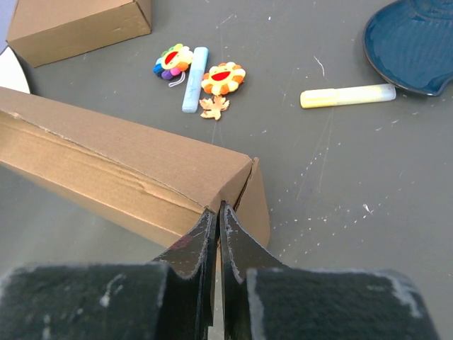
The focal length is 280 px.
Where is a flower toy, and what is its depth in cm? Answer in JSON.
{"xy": [224, 78], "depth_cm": 41.0}
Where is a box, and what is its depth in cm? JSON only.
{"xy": [51, 31], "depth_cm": 49.2}
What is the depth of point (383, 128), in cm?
34.9
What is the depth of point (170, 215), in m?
0.174
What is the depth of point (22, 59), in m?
0.568
